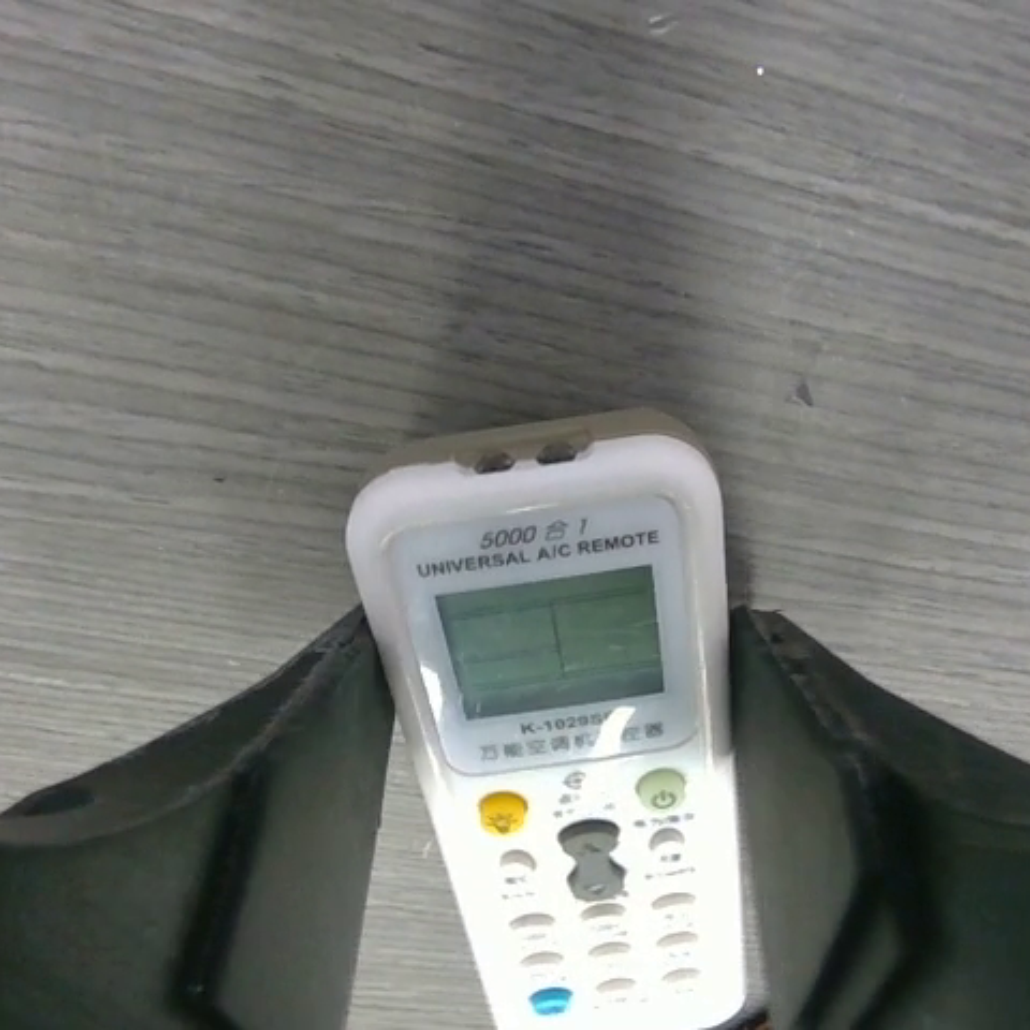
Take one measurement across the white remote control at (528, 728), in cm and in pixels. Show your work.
Real span ≈ 4.7 cm
Opposite edges: (405, 735), (726, 717)
Span in pixels = √((726 − 405)² + (735 − 717)²) = 322 px
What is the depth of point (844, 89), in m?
0.115
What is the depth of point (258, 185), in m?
0.116
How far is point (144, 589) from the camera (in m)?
0.145
